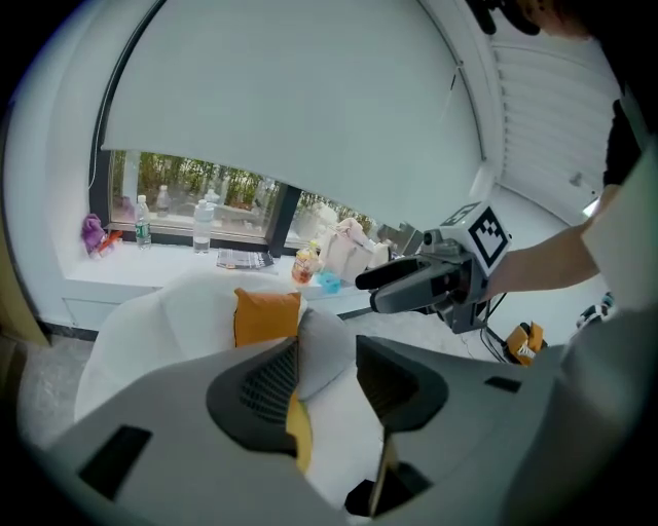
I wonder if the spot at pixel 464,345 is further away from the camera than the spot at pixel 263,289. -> Yes
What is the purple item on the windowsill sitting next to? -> A red-orange object
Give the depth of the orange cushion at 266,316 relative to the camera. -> 386 mm
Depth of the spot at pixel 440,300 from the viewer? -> 146 mm
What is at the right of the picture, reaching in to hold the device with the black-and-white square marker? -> A person's arm
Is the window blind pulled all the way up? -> No, the blind is pulled down over most of the window.
